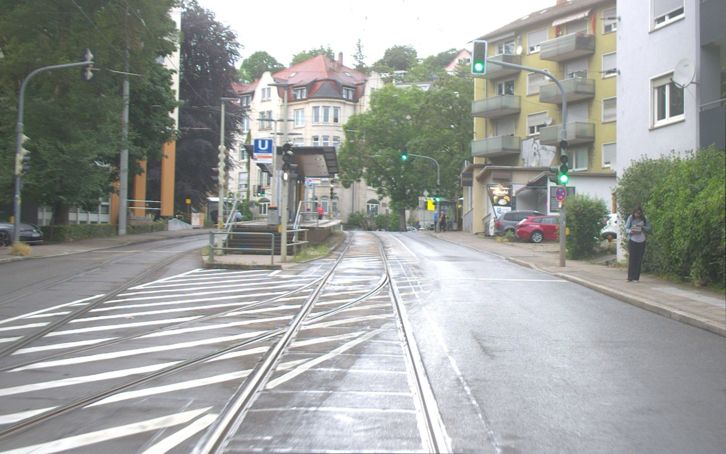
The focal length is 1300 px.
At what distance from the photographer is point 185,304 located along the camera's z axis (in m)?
20.3

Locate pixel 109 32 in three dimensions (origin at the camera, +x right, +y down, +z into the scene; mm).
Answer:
(-10231, -7673, 52704)

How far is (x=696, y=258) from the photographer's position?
89.5 ft

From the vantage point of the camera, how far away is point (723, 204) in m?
24.2

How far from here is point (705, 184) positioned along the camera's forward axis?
26533mm

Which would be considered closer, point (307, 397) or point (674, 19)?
point (307, 397)

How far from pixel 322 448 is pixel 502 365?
5116mm

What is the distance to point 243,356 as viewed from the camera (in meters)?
13.5

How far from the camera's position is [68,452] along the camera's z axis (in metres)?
8.07

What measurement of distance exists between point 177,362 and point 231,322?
4.73 metres

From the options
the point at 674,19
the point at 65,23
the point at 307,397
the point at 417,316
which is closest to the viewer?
the point at 307,397

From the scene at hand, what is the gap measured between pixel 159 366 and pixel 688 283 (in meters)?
17.8

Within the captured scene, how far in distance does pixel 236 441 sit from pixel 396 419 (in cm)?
151

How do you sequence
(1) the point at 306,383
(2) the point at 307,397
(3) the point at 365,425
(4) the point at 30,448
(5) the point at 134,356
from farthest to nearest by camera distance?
1. (5) the point at 134,356
2. (1) the point at 306,383
3. (2) the point at 307,397
4. (3) the point at 365,425
5. (4) the point at 30,448

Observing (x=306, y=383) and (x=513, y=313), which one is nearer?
(x=306, y=383)

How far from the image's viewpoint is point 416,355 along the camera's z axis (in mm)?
14108

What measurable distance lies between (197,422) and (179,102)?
58535mm

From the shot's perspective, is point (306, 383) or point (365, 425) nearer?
point (365, 425)

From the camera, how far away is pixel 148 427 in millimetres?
8967

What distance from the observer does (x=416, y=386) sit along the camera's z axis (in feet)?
38.2

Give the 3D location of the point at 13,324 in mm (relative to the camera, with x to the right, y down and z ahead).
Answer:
(-4456, 1305, 16610)

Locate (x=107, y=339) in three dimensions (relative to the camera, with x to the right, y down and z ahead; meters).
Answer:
(-2.95, 1.35, 15.05)

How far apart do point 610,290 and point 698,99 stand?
388 inches
